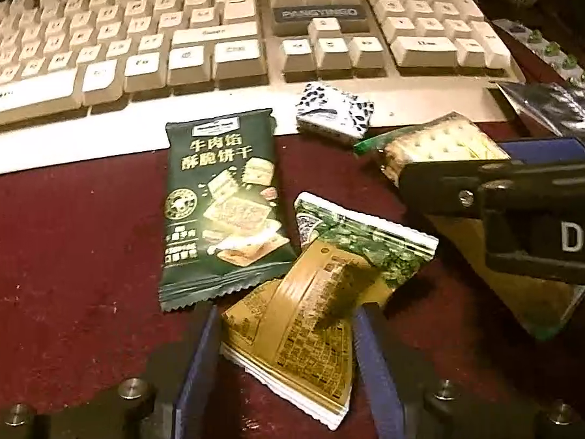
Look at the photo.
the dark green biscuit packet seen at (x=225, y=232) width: 4 cm
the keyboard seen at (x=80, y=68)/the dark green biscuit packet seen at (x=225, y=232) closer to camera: The dark green biscuit packet
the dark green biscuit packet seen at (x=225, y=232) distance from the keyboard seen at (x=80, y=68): 13 cm
